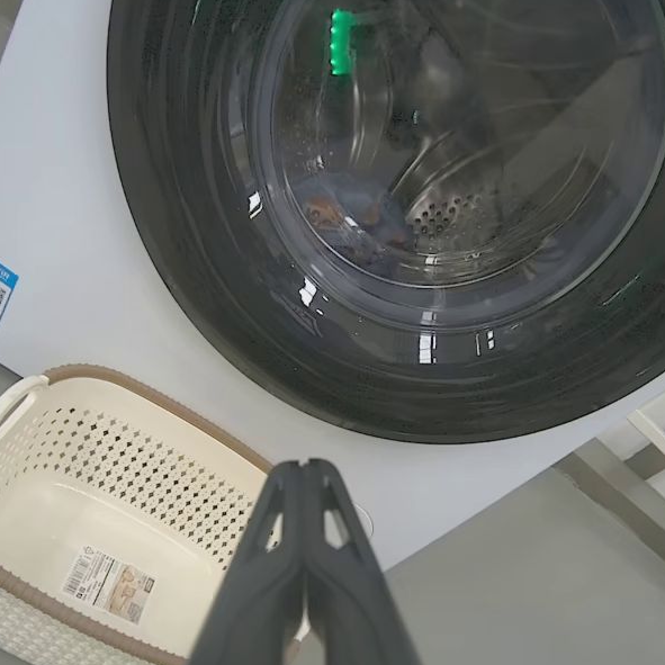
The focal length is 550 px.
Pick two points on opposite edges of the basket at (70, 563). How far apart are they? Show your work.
Actual size ≈ 23.4 cm
Opposite edges: (28, 661), (147, 388)
Size in the image = √((147 − 28)² + (661 − 388)²) = 298 px
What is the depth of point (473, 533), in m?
0.991
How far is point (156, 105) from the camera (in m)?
0.378
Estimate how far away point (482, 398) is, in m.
0.455
